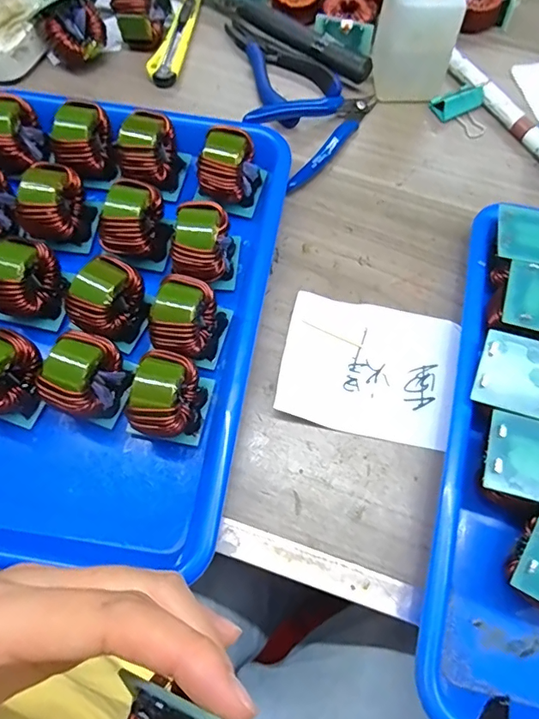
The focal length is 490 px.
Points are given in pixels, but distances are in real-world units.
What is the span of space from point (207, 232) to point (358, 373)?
13.6 cm

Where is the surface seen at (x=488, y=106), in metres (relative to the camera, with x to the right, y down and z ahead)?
(0.189, -0.216, 0.420)

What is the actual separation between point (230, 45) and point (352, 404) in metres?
0.354

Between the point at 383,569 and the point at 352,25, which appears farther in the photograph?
the point at 352,25

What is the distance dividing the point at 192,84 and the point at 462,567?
0.435 metres

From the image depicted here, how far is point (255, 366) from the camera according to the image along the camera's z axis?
337mm

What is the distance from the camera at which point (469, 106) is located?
16.42 inches

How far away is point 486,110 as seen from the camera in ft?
1.398

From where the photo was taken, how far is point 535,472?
0.842 feet

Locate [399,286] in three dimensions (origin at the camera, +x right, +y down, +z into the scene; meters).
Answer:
(0.097, -0.053, 0.360)

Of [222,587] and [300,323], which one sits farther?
[222,587]

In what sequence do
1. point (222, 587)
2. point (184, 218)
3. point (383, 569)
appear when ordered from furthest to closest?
point (222, 587) → point (184, 218) → point (383, 569)

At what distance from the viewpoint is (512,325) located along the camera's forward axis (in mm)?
300

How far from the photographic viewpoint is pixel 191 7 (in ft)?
1.543

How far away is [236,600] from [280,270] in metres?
0.275

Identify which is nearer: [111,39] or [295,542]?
[295,542]

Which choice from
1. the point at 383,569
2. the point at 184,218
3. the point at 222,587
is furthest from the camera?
the point at 222,587

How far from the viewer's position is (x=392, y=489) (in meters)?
0.301

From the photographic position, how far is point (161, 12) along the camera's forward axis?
1.473 feet

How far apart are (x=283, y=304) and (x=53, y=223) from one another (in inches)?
6.47

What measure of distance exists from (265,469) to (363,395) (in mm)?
82

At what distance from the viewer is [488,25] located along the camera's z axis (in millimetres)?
464

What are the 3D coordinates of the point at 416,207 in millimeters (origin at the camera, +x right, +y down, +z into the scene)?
(117, -120, 387)
